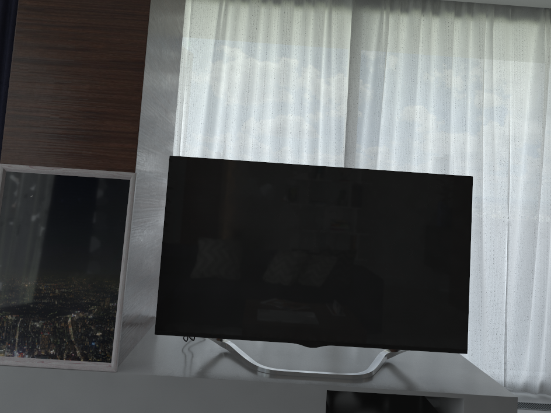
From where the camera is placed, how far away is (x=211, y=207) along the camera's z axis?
81.3 inches

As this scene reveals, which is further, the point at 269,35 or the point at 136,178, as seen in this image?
the point at 269,35

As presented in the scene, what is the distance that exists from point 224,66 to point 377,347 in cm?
216

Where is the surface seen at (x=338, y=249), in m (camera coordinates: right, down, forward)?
(0.25, 0.17, 2.08)

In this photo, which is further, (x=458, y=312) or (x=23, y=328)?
(x=458, y=312)

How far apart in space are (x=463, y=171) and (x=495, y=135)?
35 cm

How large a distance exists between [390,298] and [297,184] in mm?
579

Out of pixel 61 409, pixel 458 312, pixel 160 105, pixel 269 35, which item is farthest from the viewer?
pixel 269 35

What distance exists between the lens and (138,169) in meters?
1.94

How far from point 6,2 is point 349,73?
2.32m

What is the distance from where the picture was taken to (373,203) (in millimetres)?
2088

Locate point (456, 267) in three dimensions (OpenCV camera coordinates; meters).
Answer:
(0.72, 0.24, 2.10)

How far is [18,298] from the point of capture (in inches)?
73.3

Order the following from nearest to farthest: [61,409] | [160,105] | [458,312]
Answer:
[61,409], [458,312], [160,105]

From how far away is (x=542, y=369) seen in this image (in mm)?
3506

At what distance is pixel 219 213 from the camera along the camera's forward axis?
2.06 m

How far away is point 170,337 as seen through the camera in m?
2.35

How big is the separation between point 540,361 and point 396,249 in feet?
6.60

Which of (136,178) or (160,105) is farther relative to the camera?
(160,105)

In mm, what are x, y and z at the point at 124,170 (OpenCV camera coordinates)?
(-561, -133, 1900)

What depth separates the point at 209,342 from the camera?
2.31 meters

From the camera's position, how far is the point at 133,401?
1.85 m

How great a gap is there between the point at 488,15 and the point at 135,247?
287cm
